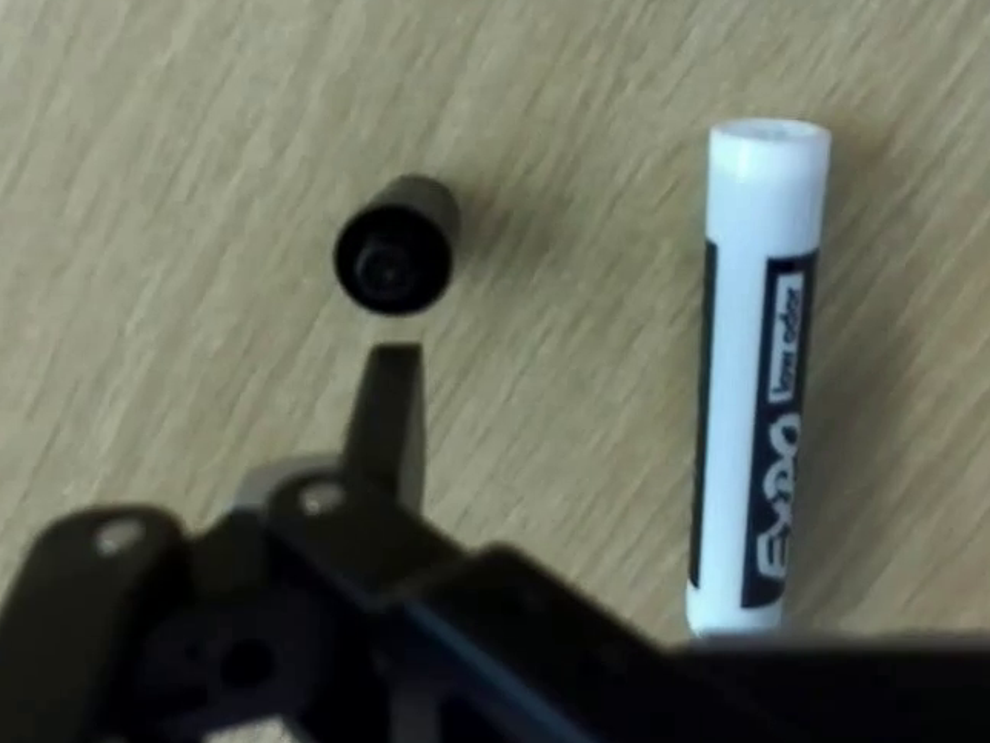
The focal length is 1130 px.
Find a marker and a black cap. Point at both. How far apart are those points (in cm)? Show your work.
Marker: at (758, 366), depth ≈ 18.6 cm
Black cap: at (398, 243), depth ≈ 17.6 cm
Gap across the image ≈ 6.2 cm
Depth gap = 18.6 − 17.6 = 1.0 cm
Straight-line distance = √(gap across the image² + depth gap²) = √(6.2² + 1.0²) = 6.3 cm
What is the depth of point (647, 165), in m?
0.198
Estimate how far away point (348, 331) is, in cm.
21.2
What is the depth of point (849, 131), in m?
0.193
